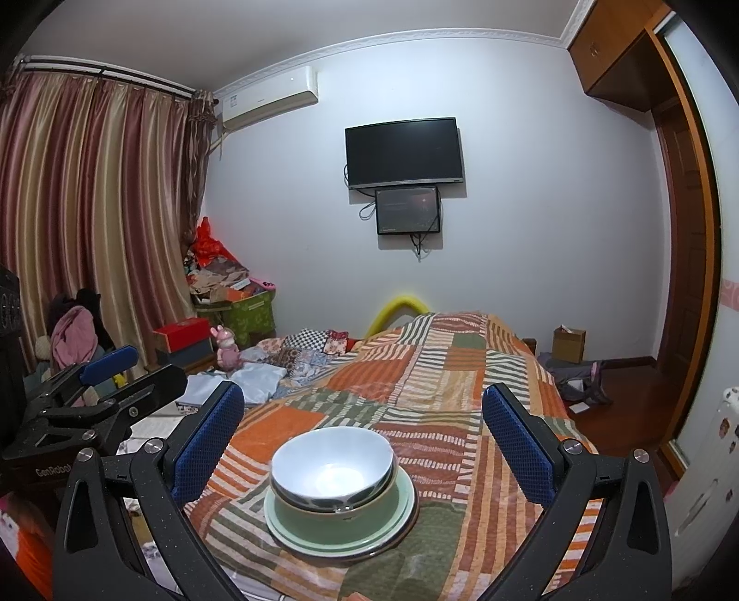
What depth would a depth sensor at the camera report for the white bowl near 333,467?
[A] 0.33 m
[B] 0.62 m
A
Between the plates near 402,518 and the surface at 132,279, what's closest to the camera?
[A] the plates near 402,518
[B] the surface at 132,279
A
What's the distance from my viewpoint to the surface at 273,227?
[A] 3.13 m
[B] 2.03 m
B
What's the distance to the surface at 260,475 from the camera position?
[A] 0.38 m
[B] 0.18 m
A
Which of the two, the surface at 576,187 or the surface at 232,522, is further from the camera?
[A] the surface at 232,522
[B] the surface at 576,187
B
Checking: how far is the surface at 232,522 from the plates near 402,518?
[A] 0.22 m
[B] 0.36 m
A
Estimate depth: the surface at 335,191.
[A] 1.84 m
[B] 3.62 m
A
